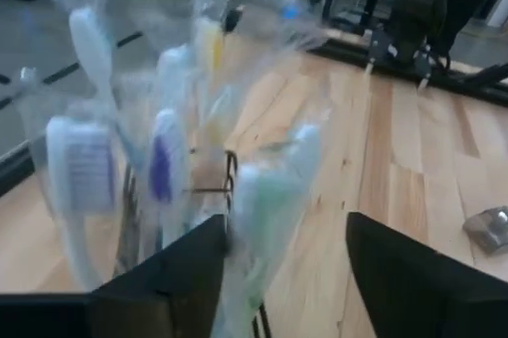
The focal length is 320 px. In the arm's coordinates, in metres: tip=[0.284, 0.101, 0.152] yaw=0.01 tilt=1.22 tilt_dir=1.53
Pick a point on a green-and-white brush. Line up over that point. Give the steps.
Green-and-white brush: at (273, 195)
Where the gripper would land: below the picture
Gap right in the picture ≈ -0.008 m
Gap up in the picture ≈ -0.004 m
Picture right, in the arm's axes = (cos(yaw), sin(yaw)) = (cos(0.01), sin(0.01)) = (1.000, 0.010)
Picture up, in the arm's axes = (-sin(yaw), cos(yaw)) = (-0.010, 1.000)
Move = gap right · picture right + gap up · picture up = -0.008 · (1.000, 0.010) + (-0.004) · (-0.010, 1.000) = (-0.008, -0.004) m
Goal = tip + move = (0.284, 0.101) + (-0.008, -0.004) = (0.276, 0.097) m
Length of the move = √((-0.008)² + (-0.004)²) = 0.009 m
Lined up before the move (within 0.02 m)? 0.009 < 0.02, so yes
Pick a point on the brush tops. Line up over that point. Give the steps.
Brush tops: at (89, 166)
Where the gripper would land: below the picture
Gap right in the picture ≈ -0.065 m
Gap up in the picture ≈ 0.005 m
Picture right, in the arm's axes = (cos(yaw), sin(yaw)) = (cos(0.01), sin(0.01)) = (1.000, 0.010)
Picture up, in the arm's axes = (-sin(yaw), cos(yaw)) = (-0.010, 1.000)
Move = gap right · picture right + gap up · picture up = -0.065 · (1.000, 0.010) + 0.005 · (-0.010, 1.000) = (-0.065, 0.004) m
Goal = tip + move = (0.284, 0.101) + (-0.065, 0.004) = (0.219, 0.105) m
Length of the move = √((-0.065)² + 0.004²) = 0.065 m
Lined up before the move (within 0.02 m)? 0.065 ≥ 0.02, so no
